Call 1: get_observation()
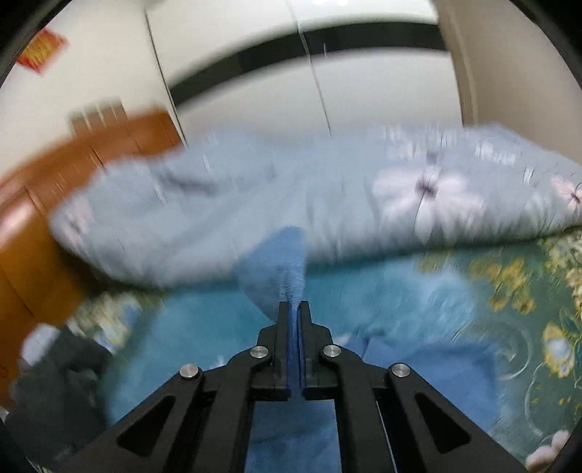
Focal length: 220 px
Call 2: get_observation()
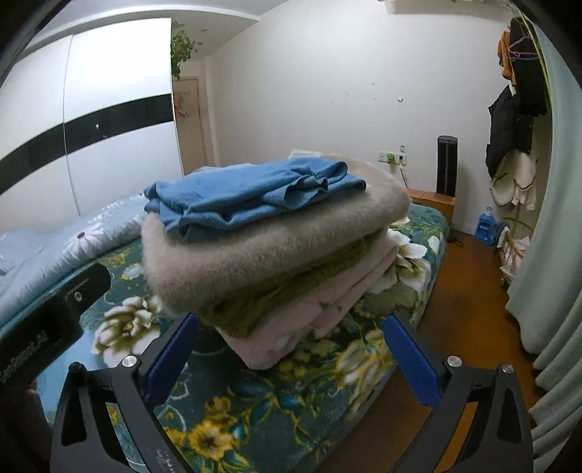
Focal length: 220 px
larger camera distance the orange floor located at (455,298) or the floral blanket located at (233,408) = The orange floor
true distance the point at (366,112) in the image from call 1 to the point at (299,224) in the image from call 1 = 130.6 cm
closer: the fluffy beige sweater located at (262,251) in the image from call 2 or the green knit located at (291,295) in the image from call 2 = The fluffy beige sweater
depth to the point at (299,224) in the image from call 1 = 39.4 cm
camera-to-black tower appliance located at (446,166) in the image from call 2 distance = 106.0 cm
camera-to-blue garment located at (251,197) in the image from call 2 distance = 19.8 cm
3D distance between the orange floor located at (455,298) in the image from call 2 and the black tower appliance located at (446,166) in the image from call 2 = 81.2 cm
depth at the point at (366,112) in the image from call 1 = 122.5 cm
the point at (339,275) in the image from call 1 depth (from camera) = 35.2 cm
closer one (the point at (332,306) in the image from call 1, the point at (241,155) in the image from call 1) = The point at (332,306) in the image from call 1
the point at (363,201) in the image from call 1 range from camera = 37.8 cm
